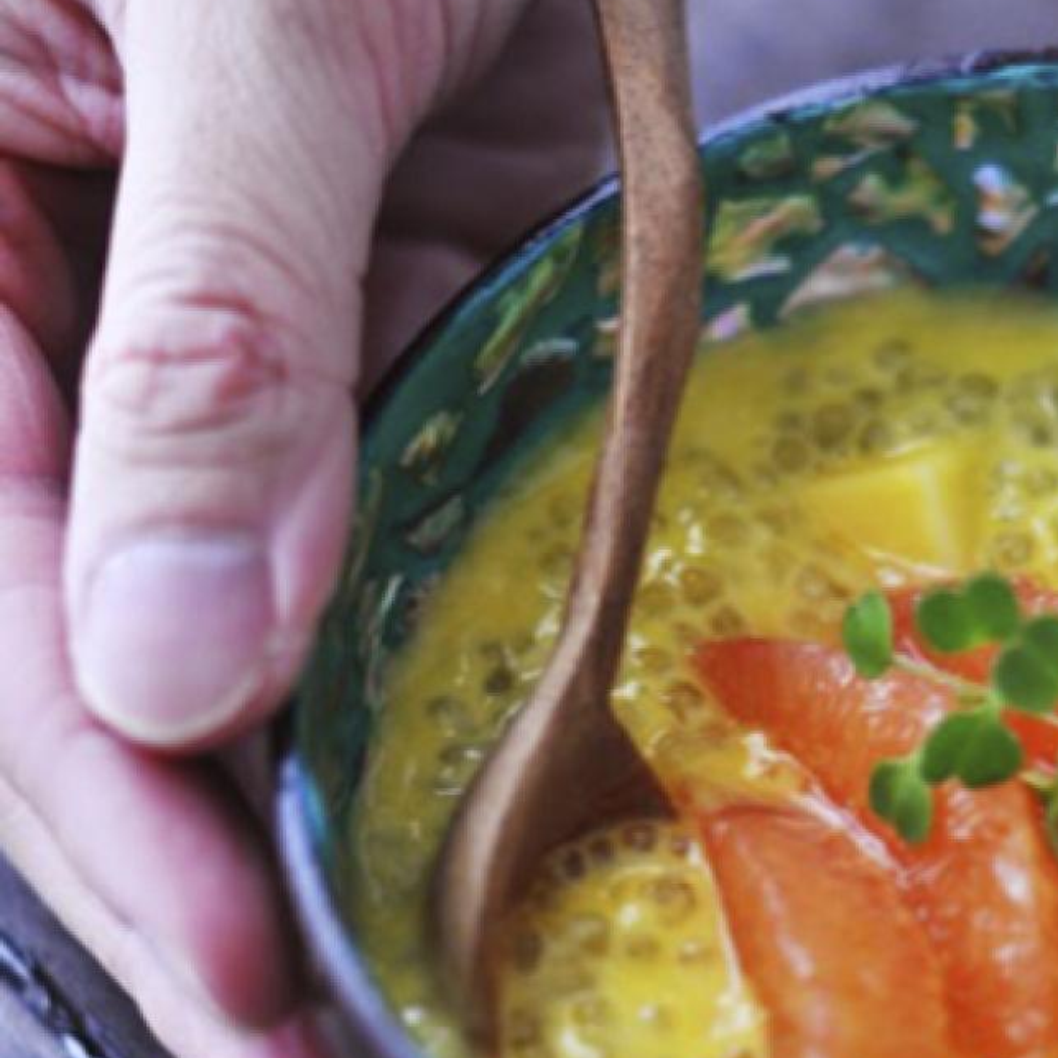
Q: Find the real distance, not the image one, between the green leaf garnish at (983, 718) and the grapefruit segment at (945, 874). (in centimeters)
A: 1.5 cm
